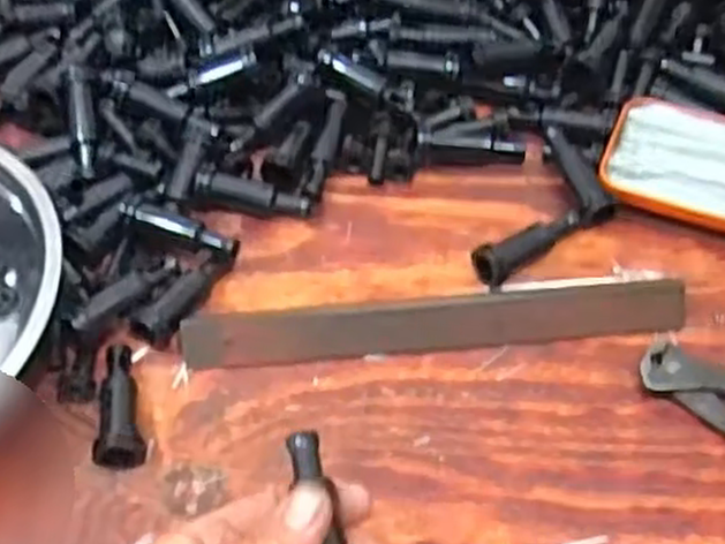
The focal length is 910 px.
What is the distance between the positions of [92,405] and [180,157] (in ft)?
0.523

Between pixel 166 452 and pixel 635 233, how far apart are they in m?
0.288

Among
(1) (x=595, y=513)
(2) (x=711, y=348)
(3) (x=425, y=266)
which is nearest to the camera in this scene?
(1) (x=595, y=513)

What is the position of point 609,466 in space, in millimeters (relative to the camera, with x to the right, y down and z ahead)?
(123, 97, 440)

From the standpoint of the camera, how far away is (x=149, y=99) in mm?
570

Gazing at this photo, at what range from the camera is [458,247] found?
1.733 feet

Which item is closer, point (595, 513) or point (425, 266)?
point (595, 513)

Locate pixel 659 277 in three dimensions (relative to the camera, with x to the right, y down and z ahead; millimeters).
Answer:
(167, 3, 499)

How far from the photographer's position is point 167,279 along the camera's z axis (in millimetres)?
511

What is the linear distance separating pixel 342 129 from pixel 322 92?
2.7 cm

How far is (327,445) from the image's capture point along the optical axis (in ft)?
1.505

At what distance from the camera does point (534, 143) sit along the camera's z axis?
22.19 inches

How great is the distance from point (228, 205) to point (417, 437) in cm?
19.0

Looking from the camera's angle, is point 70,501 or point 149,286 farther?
point 149,286

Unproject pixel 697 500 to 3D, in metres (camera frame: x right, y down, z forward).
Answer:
(0.163, 0.111, 0.426)

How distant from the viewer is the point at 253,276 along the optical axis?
0.525 m

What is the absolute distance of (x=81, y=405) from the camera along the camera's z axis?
47.9cm

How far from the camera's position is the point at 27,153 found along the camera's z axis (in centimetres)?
57.8

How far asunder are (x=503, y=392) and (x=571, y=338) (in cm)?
5.1

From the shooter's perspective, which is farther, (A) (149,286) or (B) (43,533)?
(A) (149,286)

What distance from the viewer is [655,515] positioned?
0.424 meters

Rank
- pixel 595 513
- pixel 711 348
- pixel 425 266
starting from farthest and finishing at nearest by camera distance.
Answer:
pixel 425 266
pixel 711 348
pixel 595 513

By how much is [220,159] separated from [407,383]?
7.18 inches
